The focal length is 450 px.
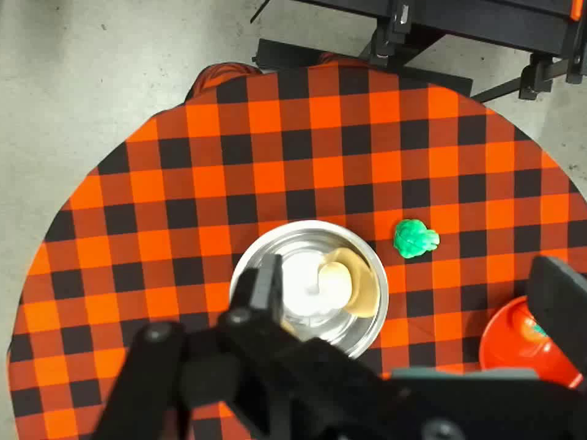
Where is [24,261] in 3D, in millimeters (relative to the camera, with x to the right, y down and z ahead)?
(-790, 124, 1372)

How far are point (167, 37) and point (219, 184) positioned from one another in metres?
0.85

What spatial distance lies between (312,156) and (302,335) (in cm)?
25.5

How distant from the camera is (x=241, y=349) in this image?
10.5cm

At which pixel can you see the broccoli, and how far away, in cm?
(414,238), 61.0 cm

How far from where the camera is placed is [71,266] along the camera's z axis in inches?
25.15

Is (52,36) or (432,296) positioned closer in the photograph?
(432,296)

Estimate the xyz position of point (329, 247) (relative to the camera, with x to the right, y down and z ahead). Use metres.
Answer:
(0.049, 0.038, 0.605)

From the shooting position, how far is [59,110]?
1.31 m

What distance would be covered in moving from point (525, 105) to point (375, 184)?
1.00 meters

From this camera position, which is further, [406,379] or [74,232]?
[74,232]

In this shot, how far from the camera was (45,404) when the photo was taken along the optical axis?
26.26 inches

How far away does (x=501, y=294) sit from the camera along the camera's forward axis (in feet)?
2.14

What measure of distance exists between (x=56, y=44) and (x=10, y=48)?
124mm

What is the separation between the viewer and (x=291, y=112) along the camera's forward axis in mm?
615

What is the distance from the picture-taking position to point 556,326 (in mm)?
138

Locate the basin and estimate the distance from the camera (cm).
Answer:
(269, 237), 57.0 cm

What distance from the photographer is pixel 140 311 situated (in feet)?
2.13

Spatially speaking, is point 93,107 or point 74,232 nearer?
point 74,232
